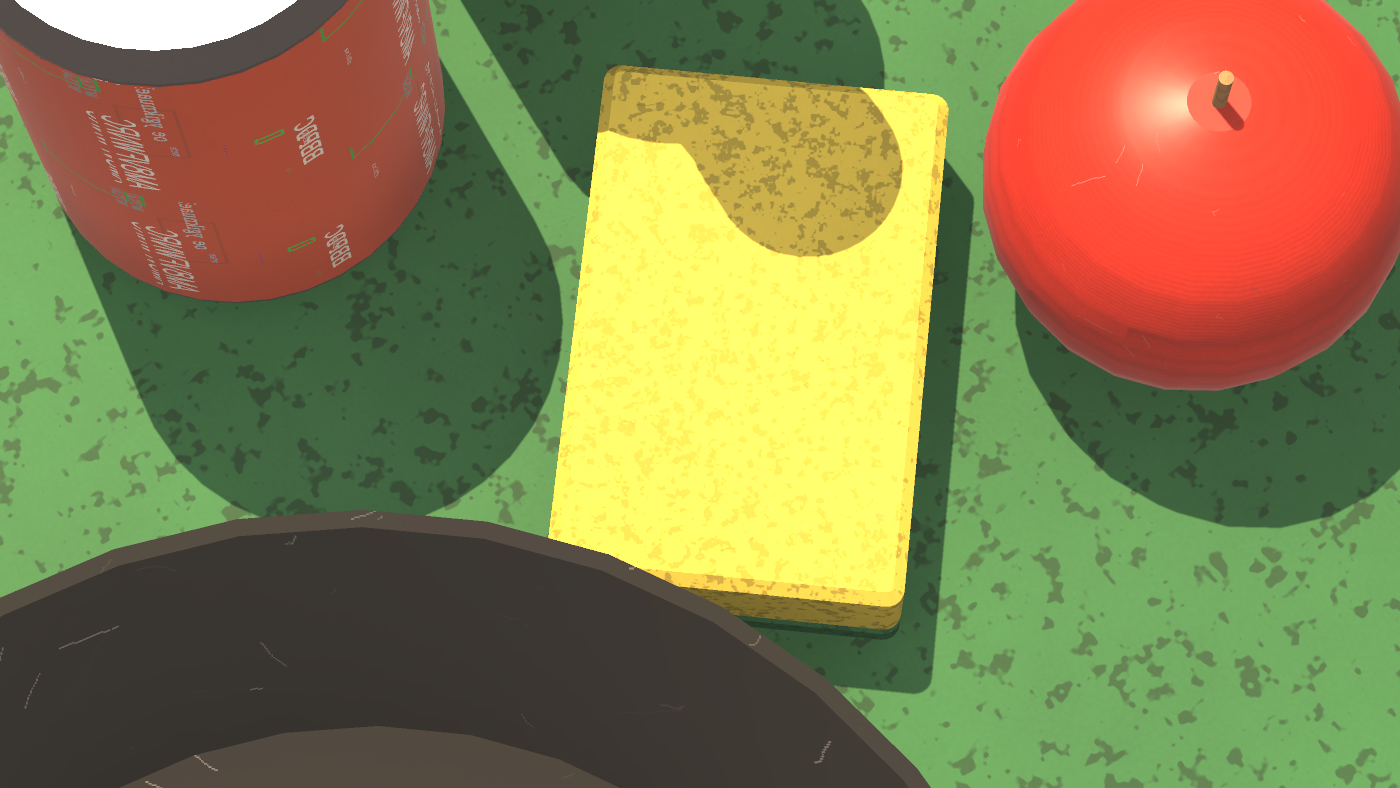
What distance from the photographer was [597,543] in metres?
0.680

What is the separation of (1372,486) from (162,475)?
21.6 centimetres

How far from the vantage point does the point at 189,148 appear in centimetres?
64.6

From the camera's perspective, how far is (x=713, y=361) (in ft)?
2.265

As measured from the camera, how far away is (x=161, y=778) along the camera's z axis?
2.264 ft

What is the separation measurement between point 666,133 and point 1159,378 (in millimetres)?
98

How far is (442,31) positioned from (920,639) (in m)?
0.145

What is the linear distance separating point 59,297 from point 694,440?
0.405 feet

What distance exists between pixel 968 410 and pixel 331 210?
0.120 metres

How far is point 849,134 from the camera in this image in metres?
0.703

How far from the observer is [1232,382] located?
68.2 cm

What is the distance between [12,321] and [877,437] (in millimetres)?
160

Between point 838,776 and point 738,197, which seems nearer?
point 838,776

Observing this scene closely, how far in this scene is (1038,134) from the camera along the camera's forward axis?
669 millimetres

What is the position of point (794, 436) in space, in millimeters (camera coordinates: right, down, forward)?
(16, 7, 686)

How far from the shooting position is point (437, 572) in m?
0.666

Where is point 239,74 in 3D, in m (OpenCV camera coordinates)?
(-0.072, -0.050, 0.622)

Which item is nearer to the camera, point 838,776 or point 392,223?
point 838,776

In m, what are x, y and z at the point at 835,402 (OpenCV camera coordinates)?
(0.023, 0.001, 0.688)

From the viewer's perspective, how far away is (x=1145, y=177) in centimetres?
65.7
